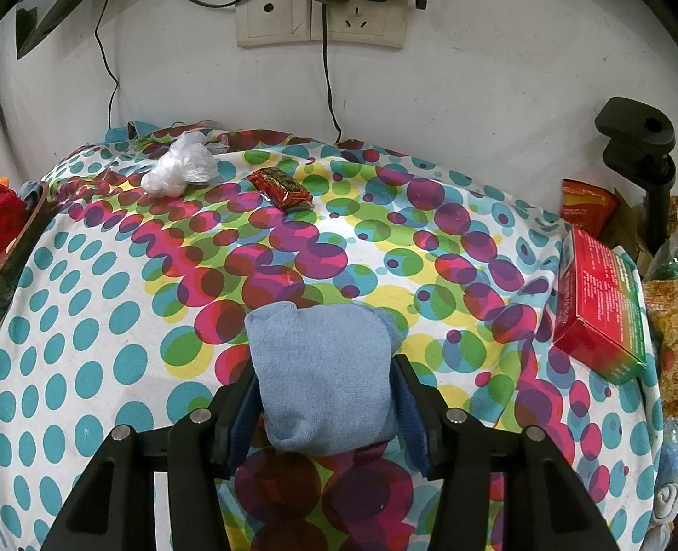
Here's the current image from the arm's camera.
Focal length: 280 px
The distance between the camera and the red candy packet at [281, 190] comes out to 18.9 centimetres.
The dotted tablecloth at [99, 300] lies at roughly 14.2 centimetres from the camera.
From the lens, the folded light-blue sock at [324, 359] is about 9.5 centimetres away.
